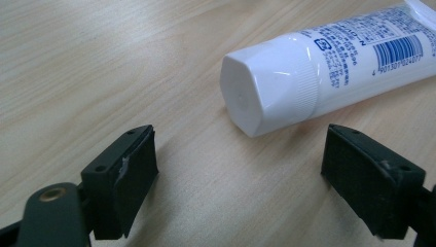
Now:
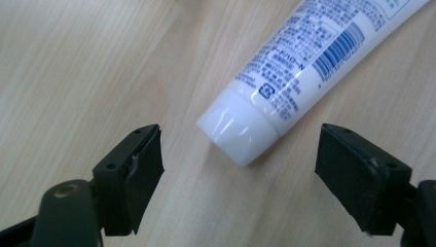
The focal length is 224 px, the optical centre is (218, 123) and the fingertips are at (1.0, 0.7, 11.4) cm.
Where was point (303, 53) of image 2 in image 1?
[365, 34]
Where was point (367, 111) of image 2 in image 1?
[405, 140]
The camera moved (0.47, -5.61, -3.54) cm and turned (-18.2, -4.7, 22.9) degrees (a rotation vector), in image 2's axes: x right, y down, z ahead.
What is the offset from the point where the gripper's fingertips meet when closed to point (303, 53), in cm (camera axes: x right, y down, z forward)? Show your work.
Same point in image 1: (365, 34)
Lens distortion: small
Without the rotation = (365, 34) rotated by (18.2, 4.7, -22.9) degrees = (358, -152)
Shift in y = -152 - 53 = -205 px
Pixels from centre = -152 - 123 = -275 px
Depth = (focal length * move down - pixels from centre * move ahead) / shift = (224 * (-5.61) - (-275) * (-3.54)) / (-205) = (-1256.64 - 973.5) / (-205) = -2230.14 / (-205) = 10.9 cm
Right of the camera = (x - centre x) * depth / focal length = (303 - 218) * 10.9 / 224 = 4.1 cm
Down from the camera = (y - centre y) * depth / focal length = (53 - 123) * 10.9 / 224 = -3.4 cm
From the fingertips = (right, down, depth) - fingertips = (4.1, -3.4, 10.9) - (1.0, 0.7, 11.4) = (3.1, -4.1, -0.5) cm
If I closed now, would that point be between the fingertips? no
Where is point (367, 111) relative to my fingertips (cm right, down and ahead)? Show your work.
Same point in image 1: (405, 140)
Lens distortion: small
Without the rotation = (405, 140) rotated by (18.2, 4.7, -22.9) degrees = (432, -25)
Shift in y = -25 - 111 = -136 px
Pixels from centre = -25 - 123 = -148 px
Depth = (focal length * move down - pixels from centre * move ahead) / shift = (224 * (-5.61) - (-148) * (-3.54)) / (-136) = (-1256.64 - 523.92) / (-136) = -1780.56 / (-136) = 13.1 cm
Right of the camera = (x - centre x) * depth / focal length = (367 - 218) * 13.1 / 224 = 8.7 cm
Down from the camera = (y - centre y) * depth / focal length = (111 - 123) * 13.1 / 224 = -0.7 cm
From the fingertips = (right, down, depth) - fingertips = (8.7, -0.7, 13.1) - (1.0, 0.7, 11.4) = (7.7, -1.4, 1.7) cm
If I closed now, would that point be between the fingertips? no
